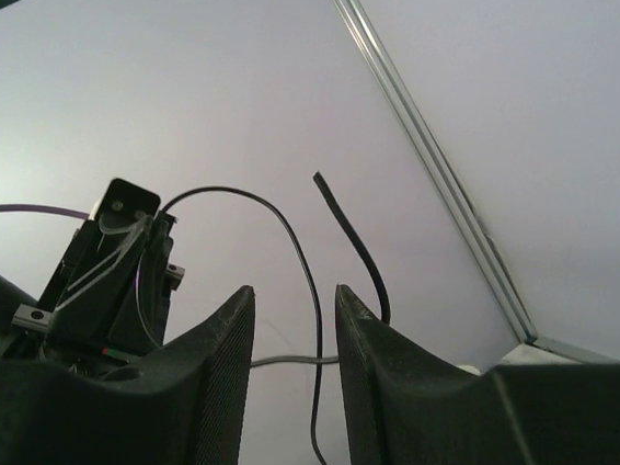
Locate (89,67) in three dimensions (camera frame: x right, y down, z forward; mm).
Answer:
(-358, -267, 692)

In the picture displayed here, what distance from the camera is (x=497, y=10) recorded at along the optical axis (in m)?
0.555

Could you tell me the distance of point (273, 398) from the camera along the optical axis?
729mm

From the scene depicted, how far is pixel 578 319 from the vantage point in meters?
0.696

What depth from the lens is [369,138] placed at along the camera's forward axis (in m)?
0.795

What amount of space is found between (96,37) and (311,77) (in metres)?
0.361

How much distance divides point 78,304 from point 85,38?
63.8 cm

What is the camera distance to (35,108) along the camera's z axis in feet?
2.198

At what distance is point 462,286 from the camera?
82.2 centimetres

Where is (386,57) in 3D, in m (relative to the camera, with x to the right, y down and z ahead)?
(0.142, -0.325, 0.810)

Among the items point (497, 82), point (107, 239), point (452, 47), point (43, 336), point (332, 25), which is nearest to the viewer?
point (43, 336)

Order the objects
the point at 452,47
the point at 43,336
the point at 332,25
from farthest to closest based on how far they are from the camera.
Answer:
the point at 332,25, the point at 452,47, the point at 43,336

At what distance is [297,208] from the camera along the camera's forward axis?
758 mm

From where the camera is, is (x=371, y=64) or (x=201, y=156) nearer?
(x=201, y=156)

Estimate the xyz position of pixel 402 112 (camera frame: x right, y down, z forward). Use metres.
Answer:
(0.173, -0.224, 0.811)

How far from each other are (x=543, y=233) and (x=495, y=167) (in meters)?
0.128

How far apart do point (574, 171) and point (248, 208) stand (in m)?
0.486

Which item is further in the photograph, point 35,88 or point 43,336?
point 35,88

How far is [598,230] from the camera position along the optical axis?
576 mm

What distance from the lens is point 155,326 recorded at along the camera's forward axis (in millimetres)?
249

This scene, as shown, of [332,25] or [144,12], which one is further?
[332,25]

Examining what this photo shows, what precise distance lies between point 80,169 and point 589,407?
2.507 ft

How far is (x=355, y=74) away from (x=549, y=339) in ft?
1.984
